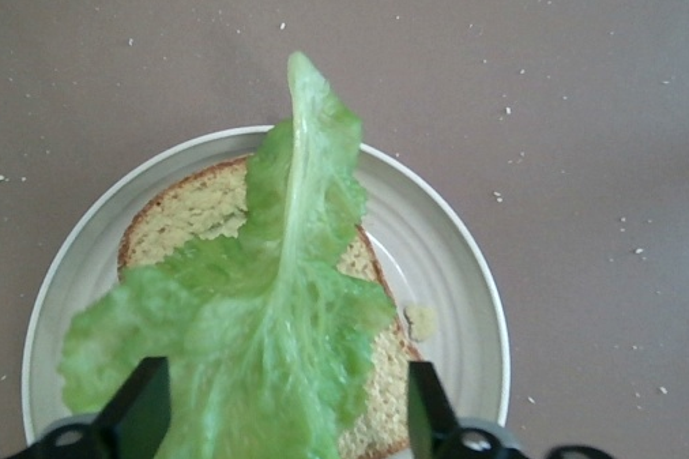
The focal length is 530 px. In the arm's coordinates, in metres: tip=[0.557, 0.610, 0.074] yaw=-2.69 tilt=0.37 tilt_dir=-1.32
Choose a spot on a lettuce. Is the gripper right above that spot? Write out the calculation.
Lettuce: at (256, 339)
Going straight down, the gripper lands at: (291, 382)
Offset right in the image ≈ -0.011 m
Offset up in the image ≈ 0.013 m
Image right, in the arm's axes = (cos(yaw), sin(yaw)) = (cos(-2.69), sin(-2.69)) = (-0.900, -0.436)
Image up, in the arm's axes = (-sin(yaw), cos(yaw)) = (0.436, -0.900)
Move = offset right × image right + offset up × image up = -0.011 × (-0.900, -0.436) + 0.013 × (0.436, -0.900) = (0.016, -0.007) m
Target = tip + move = (0.557, 0.610) + (0.016, -0.007) = (0.573, 0.603) m
Distance to move = √(0.016² + (-0.007)²) = 0.017 m
Lined up (within 0.02 m)? 0.017 < 0.02, so yes
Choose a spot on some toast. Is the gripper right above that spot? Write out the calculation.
Toast: at (195, 218)
Going straight down, the gripper lands at: (291, 382)
Offset right in the image ≈ -0.041 m
Offset up in the image ≈ 0.062 m
Image right, in the arm's axes = (cos(yaw), sin(yaw)) = (cos(-2.69), sin(-2.69)) = (-0.900, -0.436)
Image up, in the arm's axes = (-sin(yaw), cos(yaw)) = (0.436, -0.900)
Move = offset right × image right + offset up × image up = -0.041 × (-0.900, -0.436) + 0.062 × (0.436, -0.900) = (0.064, -0.038) m
Target = tip + move = (0.557, 0.610) + (0.064, -0.038) = (0.621, 0.572) m
Distance to move = √(0.064² + (-0.038)²) = 0.074 m
Lined up (within 0.02 m)? 0.074 ≥ 0.02, so no
